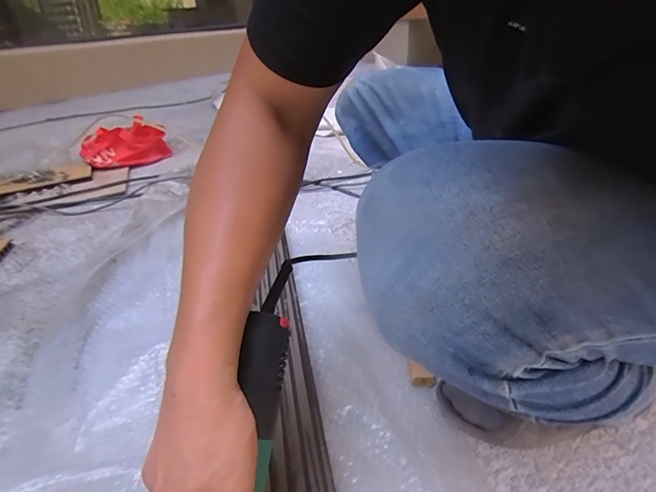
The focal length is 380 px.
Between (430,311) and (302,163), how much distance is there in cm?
21.1

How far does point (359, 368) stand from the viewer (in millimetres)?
566

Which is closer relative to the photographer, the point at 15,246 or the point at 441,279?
the point at 441,279

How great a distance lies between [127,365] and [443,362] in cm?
50.6

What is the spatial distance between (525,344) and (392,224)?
9.3 centimetres

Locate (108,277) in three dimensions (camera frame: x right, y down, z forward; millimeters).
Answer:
(-458, 65, 798)

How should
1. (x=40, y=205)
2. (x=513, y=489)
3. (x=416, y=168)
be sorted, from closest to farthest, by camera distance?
(x=416, y=168)
(x=513, y=489)
(x=40, y=205)

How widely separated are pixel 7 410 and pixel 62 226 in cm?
63.0

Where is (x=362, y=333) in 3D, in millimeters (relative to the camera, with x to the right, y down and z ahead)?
(57, 142, 625)

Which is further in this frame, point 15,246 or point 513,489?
point 15,246

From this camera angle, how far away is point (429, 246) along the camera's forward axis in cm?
20.0

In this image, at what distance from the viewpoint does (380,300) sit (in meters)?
0.22

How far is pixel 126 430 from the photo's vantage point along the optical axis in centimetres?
51.2

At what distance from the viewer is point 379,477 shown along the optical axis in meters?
0.44

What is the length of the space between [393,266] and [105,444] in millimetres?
484

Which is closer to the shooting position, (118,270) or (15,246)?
(118,270)

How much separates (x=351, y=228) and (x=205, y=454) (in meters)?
0.74

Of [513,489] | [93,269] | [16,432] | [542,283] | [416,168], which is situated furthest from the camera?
[93,269]

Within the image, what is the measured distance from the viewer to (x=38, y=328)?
0.71 m

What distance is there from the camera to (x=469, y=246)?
192mm

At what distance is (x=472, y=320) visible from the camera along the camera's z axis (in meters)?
0.20

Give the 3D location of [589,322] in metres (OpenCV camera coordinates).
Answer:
(0.135, 0.039, 0.200)

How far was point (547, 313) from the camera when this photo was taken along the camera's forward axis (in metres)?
0.20
